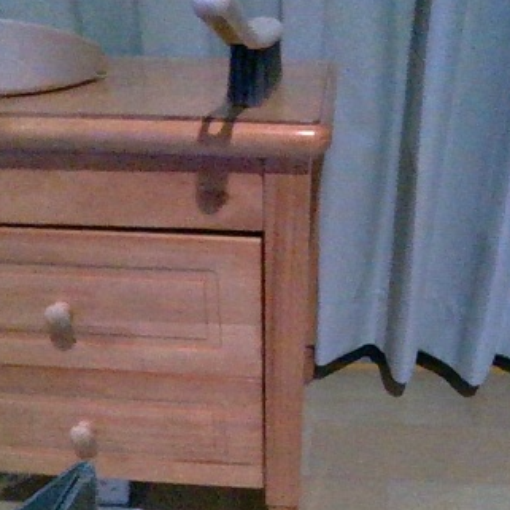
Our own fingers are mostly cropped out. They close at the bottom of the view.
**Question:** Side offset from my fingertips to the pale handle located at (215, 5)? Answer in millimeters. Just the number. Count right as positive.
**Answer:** -69

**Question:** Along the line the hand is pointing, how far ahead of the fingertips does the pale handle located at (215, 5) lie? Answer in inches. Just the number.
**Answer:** 17.2

